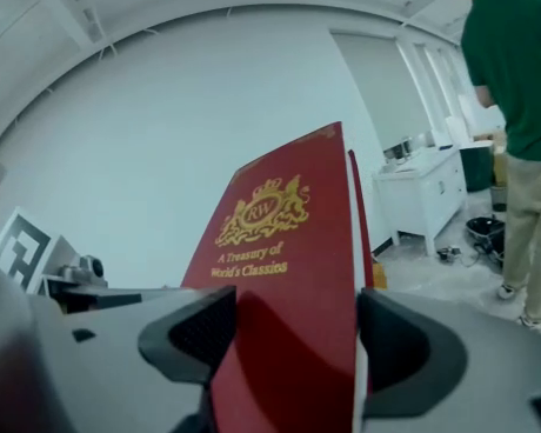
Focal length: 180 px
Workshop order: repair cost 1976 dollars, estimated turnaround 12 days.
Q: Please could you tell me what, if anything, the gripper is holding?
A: The gripper is holding a red hardcover book with gold lettering.
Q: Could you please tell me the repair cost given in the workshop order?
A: 1976 dollars
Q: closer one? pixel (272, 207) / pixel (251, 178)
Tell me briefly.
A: Closer: pixel (272, 207)
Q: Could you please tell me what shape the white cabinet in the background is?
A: The white cabinet is box-shaped, with straight legs.
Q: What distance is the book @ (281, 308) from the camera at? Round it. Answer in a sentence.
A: It's about 0.10 metres away.
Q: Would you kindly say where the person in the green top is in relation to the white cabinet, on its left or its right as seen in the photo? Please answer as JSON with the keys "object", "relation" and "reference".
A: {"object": "person in the green top", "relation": "to the right of", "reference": "white cabinet"}
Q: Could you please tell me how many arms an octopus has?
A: Eight arms
